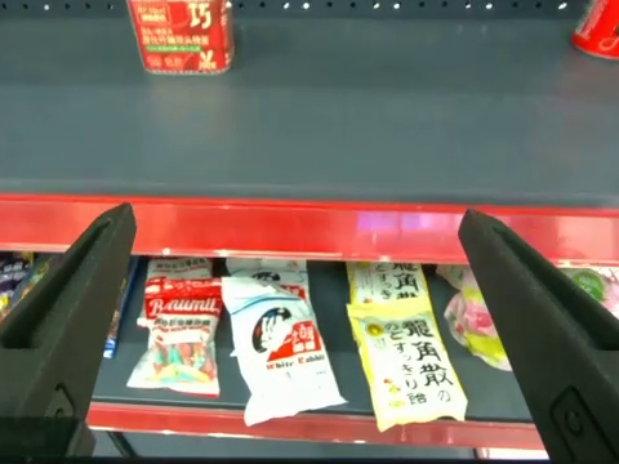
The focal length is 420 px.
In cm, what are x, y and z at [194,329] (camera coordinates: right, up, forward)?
(-17.1, -14.5, 61.6)

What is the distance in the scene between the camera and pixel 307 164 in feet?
0.97

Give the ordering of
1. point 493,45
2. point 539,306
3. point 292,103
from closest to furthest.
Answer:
point 539,306 < point 292,103 < point 493,45

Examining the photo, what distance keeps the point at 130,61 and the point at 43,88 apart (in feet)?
0.28

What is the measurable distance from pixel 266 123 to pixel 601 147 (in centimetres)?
24.7

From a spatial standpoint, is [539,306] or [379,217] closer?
[539,306]

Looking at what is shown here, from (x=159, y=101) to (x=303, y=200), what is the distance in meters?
0.17

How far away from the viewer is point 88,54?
1.335 feet

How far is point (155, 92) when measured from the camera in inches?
14.21

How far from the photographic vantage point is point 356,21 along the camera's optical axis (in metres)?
0.48

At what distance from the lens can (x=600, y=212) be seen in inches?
11.12

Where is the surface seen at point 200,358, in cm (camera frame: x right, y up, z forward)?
(-15.8, -18.4, 60.1)

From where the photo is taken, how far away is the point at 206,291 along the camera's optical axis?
658 mm

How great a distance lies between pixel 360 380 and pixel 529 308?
0.55 m

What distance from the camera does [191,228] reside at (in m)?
0.27

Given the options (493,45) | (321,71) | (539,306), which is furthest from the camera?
(493,45)

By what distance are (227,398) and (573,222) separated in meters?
0.47

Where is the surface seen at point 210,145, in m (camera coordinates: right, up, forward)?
(-0.073, 0.064, 0.308)

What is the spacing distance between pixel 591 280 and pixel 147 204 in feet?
1.76

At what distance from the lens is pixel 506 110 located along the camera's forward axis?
0.36 m

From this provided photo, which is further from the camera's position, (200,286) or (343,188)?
(200,286)

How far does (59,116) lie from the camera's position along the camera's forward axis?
1.084ft

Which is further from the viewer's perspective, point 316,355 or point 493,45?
point 316,355
